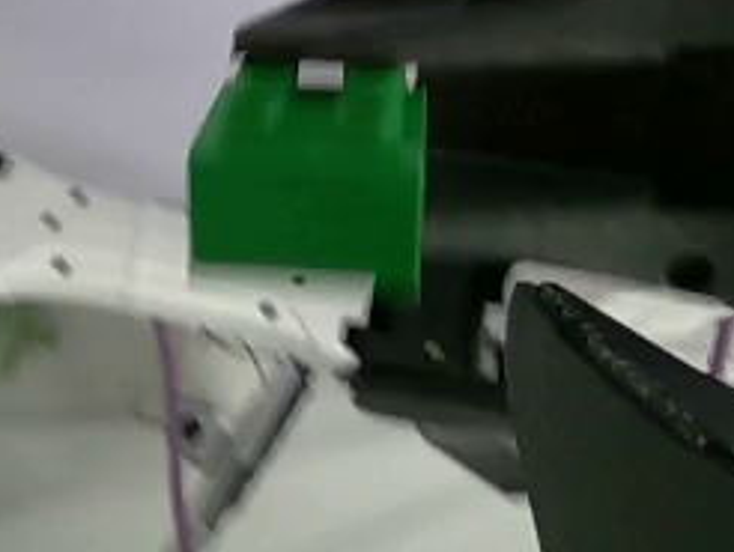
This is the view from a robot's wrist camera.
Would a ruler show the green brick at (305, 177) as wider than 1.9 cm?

Yes

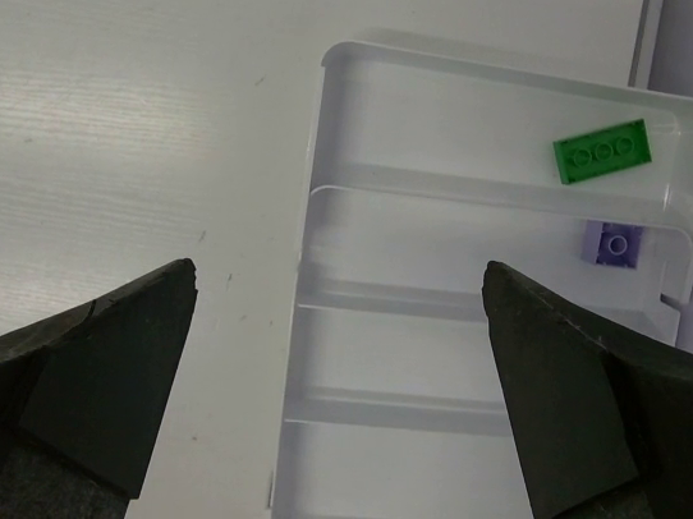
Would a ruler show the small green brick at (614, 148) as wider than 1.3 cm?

Yes

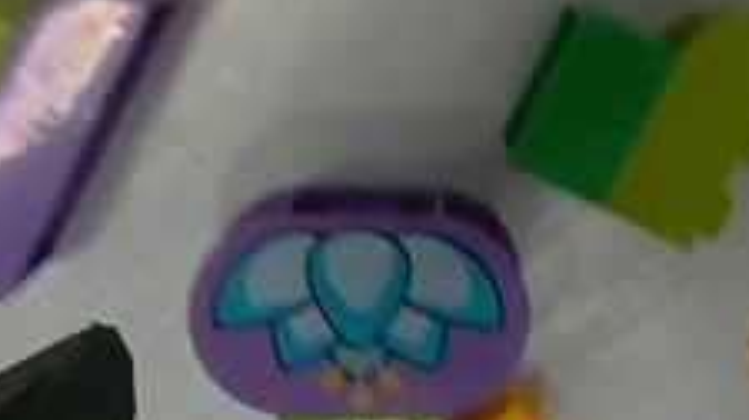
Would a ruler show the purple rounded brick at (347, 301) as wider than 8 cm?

No

